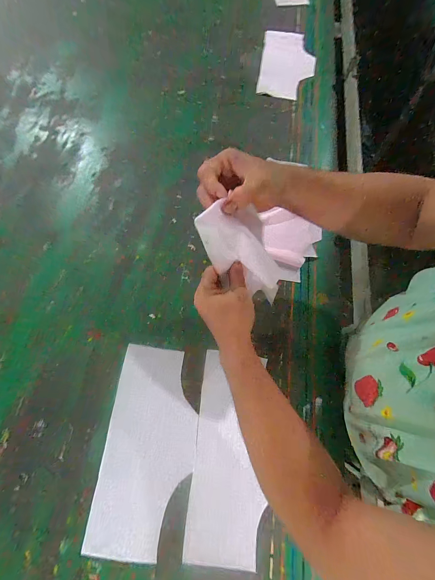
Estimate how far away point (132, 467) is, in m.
0.446
